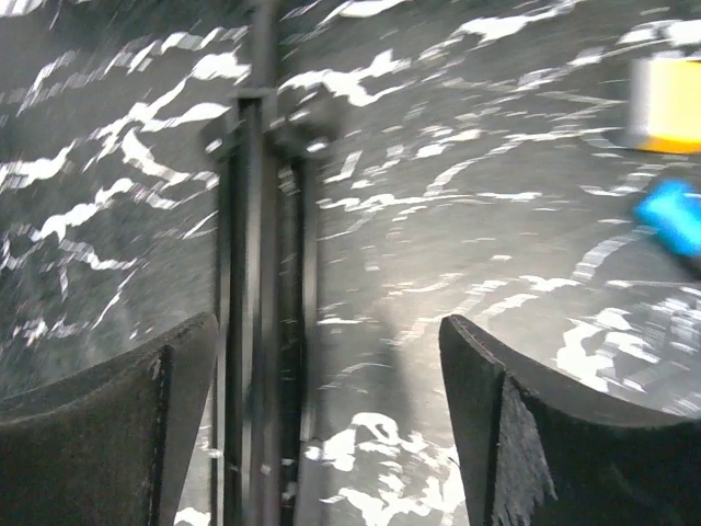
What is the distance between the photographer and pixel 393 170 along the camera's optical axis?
25.9 cm

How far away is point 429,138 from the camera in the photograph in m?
0.262

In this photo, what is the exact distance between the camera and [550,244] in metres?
0.252

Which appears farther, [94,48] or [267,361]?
[94,48]

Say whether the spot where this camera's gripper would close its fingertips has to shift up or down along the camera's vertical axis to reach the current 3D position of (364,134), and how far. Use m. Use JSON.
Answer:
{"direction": "up", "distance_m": 0.090}

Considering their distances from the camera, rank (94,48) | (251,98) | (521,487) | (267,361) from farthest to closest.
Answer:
(94,48) > (267,361) > (251,98) > (521,487)

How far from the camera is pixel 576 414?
6.7cm

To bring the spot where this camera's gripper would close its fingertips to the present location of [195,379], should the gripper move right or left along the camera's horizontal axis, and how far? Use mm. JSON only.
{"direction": "left", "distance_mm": 34}

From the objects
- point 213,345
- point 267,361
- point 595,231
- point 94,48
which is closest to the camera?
point 213,345

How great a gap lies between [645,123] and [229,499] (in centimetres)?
27.8

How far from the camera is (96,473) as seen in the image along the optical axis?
78 millimetres

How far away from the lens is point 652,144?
9.75 inches

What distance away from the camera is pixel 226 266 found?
0.820 ft

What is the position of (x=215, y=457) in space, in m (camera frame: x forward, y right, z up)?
(0.236, -0.068, -0.097)

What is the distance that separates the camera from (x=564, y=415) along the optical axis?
6.8cm

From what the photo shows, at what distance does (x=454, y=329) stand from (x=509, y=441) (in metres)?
0.046

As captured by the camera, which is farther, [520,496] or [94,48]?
[94,48]

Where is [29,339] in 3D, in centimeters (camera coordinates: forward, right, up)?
(24.8, -17.0, -4.0)

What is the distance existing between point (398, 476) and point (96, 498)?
183 millimetres

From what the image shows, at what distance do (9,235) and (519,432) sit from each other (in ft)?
0.921

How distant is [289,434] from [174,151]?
0.164 m

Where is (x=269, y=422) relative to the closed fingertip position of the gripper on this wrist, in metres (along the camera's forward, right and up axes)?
(0.076, -0.031, -0.057)

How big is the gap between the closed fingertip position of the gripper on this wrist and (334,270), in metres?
0.103

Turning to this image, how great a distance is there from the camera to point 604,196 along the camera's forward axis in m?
0.255

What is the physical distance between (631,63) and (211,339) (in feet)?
0.892

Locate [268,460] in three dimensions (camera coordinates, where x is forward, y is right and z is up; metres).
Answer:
(0.224, -0.039, -0.094)

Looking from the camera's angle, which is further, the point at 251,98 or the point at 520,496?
the point at 251,98
